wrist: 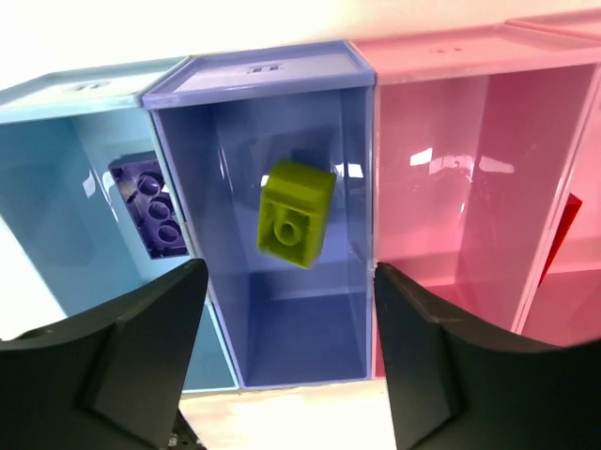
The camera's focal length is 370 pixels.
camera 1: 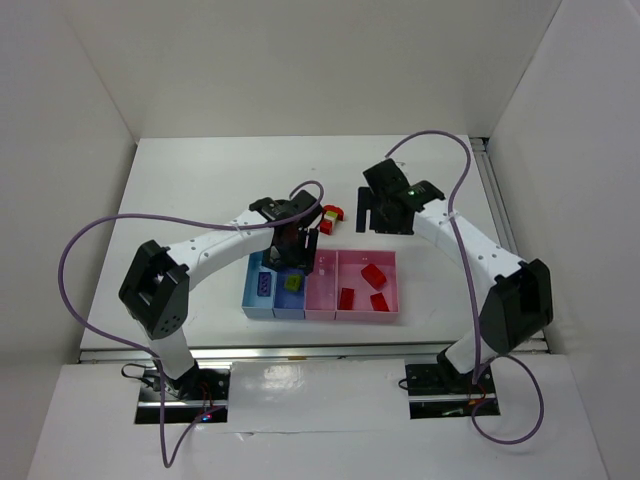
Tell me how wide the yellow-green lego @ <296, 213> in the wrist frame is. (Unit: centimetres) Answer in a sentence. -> The real width of the yellow-green lego @ <296, 213> in the wrist frame is roughly 3.4 centimetres.
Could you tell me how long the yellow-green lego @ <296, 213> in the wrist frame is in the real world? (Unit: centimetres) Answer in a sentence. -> Along its longest axis, the yellow-green lego @ <296, 213> in the wrist frame measures 5.2 centimetres.
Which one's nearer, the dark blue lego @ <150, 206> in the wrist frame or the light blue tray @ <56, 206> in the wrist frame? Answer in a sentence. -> Measured from the camera, the closer of the dark blue lego @ <150, 206> in the wrist frame and the light blue tray @ <56, 206> in the wrist frame is the light blue tray.
